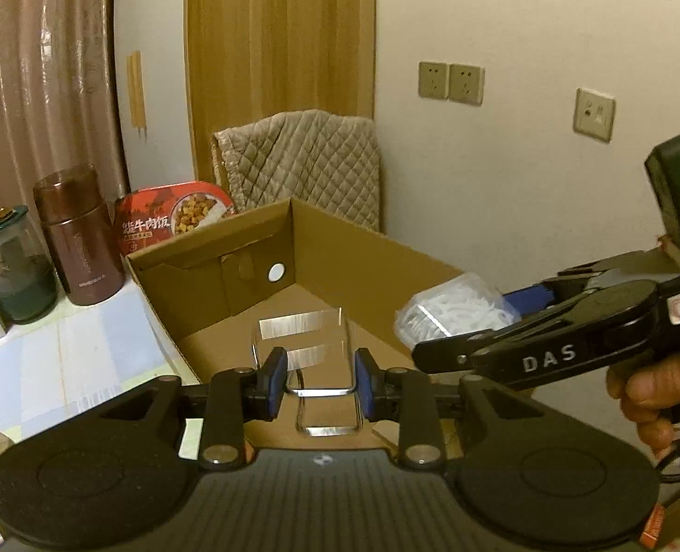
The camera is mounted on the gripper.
The depth of the surface at (235, 272) is 394 mm.
The surface at (111, 108) has a depth from the camera of 969 mm.
The camera is separated from the surface at (598, 304) by 113 mm.
Relative to the camera, the surface at (407, 148) is deeper than the surface at (69, 306) by 427 mm.
The camera sees the surface at (217, 280) at a depth of 382 mm.
In this image, the depth of the surface at (429, 391) is roughly 90 mm.
The surface at (407, 148) and the surface at (429, 391) sit about 842 mm from each other.
